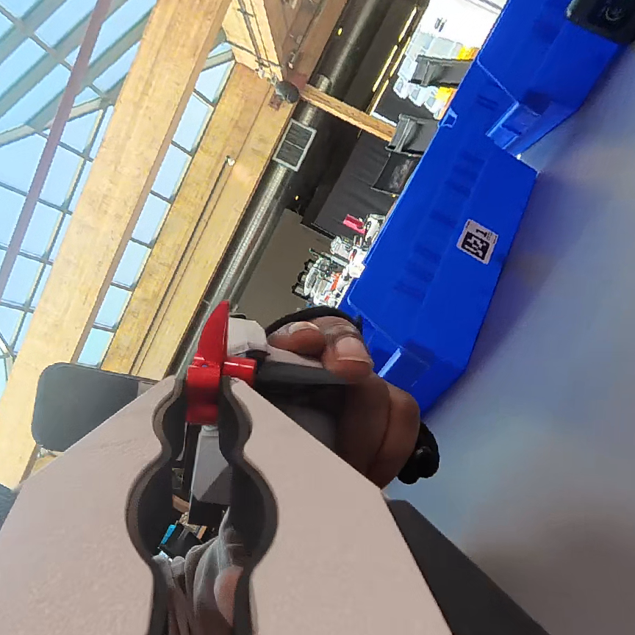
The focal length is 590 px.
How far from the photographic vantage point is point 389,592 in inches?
2.97

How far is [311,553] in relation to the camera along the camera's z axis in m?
0.080

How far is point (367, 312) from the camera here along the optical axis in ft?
1.497

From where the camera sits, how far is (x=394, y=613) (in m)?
0.072

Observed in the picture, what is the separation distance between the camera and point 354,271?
3.010 m

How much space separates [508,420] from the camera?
33.2 cm
